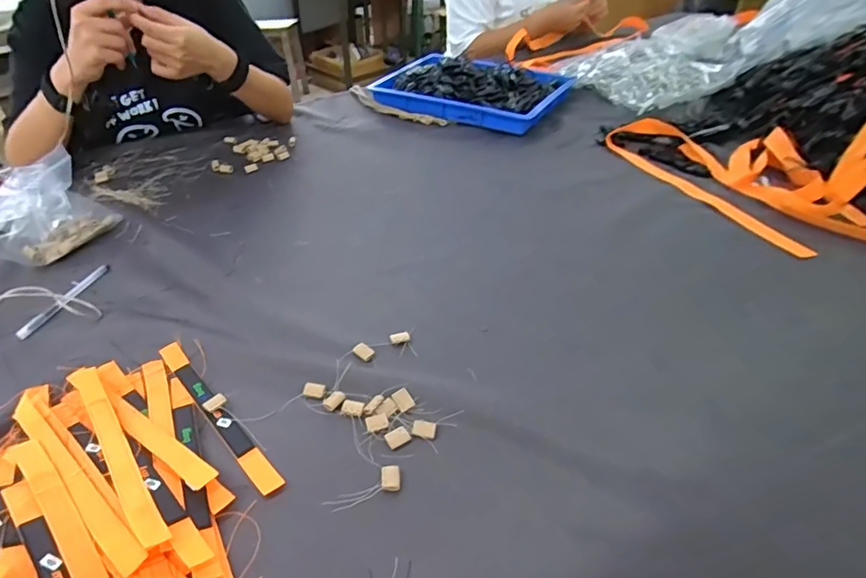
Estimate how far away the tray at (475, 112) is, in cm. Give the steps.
Endpoints: (377, 79), (552, 110)
Real span ≈ 37.5 cm
Span in the image = √((552 − 377)² + (110 − 79)²) = 178 px
Focal length ≈ 480 px
Depth = focal length × real span ÷ span in the image = 480 × 37.5 ÷ 178 = 101.1 cm
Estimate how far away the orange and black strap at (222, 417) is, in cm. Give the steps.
Endpoints: (164, 346), (276, 491)
Real span ≈ 17.6 cm
Span in the image = √((276 − 164)² + (491 − 346)²) = 183 px
Depth = focal length × real span ÷ span in the image = 480 × 17.6 ÷ 183 = 46.2 cm
